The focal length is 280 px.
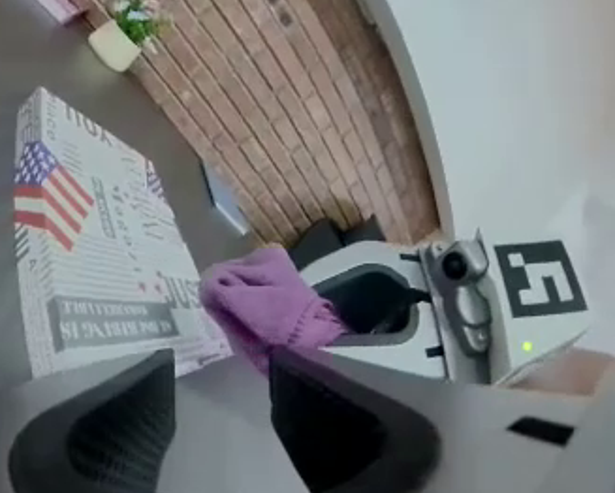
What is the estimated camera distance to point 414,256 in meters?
0.21

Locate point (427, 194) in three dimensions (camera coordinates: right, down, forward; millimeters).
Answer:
(514, -207, 1219)

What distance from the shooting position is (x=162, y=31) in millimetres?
546

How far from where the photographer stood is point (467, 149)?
97.6cm

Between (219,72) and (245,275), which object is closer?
(245,275)

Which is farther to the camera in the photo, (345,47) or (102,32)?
(345,47)

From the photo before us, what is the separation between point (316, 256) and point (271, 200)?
246 millimetres

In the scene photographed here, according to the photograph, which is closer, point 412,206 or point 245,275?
point 245,275

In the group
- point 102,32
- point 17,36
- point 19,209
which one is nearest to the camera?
point 19,209

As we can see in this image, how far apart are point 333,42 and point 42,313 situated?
0.93 m

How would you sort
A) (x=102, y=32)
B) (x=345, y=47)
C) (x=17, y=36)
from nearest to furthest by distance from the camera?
(x=17, y=36), (x=102, y=32), (x=345, y=47)

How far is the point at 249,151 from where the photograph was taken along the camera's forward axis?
2.745ft

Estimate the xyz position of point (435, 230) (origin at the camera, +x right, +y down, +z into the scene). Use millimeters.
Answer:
(603, -66, 1366)

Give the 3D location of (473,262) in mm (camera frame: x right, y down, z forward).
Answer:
(102, 11, 175)

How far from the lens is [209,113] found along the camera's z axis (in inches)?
28.50

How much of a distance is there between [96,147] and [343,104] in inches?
32.21

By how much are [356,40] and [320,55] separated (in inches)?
5.05

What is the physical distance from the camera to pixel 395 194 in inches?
45.53

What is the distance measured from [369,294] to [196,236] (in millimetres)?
315

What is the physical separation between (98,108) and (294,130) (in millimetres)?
626

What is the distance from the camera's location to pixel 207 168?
77.8 cm

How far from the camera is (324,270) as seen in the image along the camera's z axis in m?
0.20

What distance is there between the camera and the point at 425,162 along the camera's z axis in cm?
112.1
